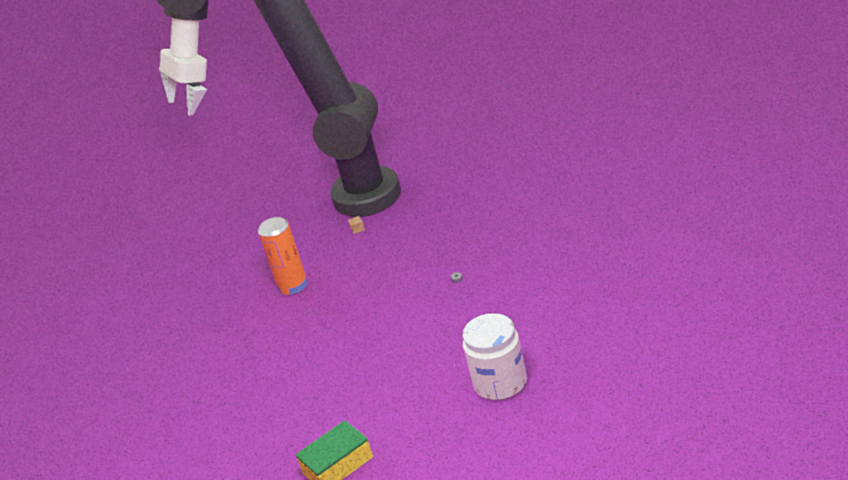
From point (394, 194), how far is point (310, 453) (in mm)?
684

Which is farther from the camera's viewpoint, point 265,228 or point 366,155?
point 366,155

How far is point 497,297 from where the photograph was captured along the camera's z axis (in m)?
1.931

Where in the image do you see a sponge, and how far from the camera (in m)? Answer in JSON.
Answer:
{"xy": [335, 454], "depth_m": 1.653}

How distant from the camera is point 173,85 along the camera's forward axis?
2.220m

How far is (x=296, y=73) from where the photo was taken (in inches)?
82.48

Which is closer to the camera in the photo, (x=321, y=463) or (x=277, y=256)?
(x=321, y=463)

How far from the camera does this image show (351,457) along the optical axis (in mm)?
1660

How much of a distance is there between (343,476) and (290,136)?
1.046 metres

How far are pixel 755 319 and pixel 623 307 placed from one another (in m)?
0.201

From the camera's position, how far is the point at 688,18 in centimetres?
259.6

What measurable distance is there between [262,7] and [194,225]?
1.650 ft

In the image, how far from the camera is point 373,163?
2195 mm

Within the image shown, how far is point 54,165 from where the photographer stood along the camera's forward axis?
265.6cm

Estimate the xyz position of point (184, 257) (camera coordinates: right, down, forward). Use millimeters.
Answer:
(-450, 33, 2229)

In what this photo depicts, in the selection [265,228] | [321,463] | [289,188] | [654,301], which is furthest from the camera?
[289,188]

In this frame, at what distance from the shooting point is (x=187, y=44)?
2137 mm

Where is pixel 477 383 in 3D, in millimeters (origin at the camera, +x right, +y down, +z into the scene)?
(78, 209, 1725)
